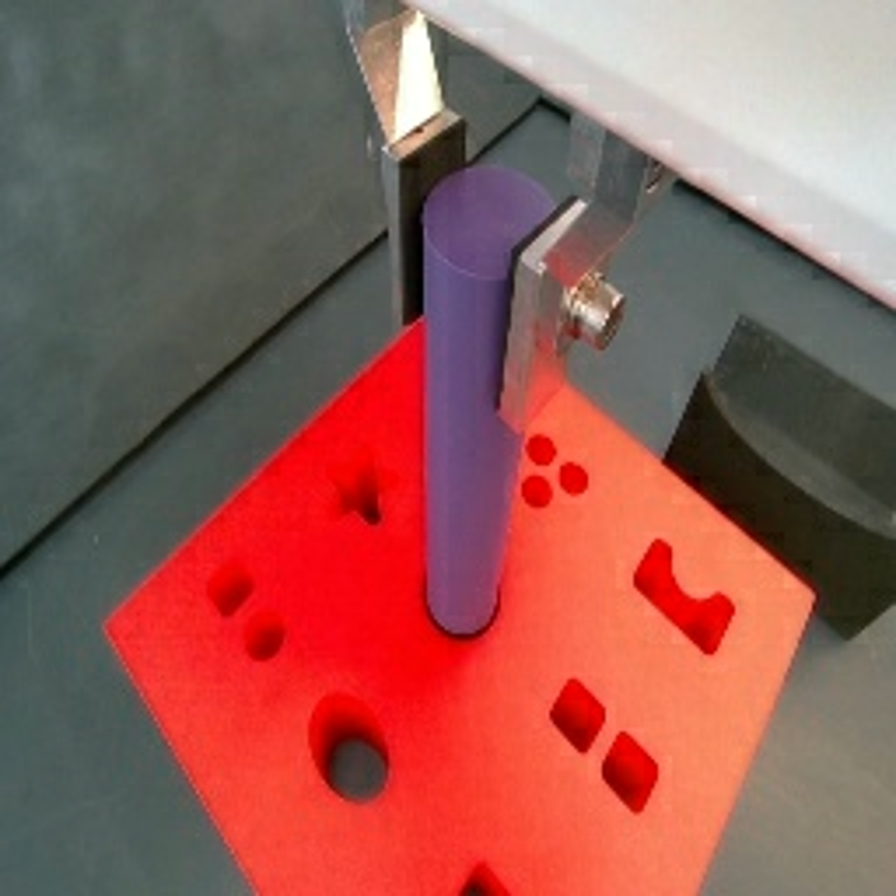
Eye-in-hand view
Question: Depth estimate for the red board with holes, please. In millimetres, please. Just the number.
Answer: 220

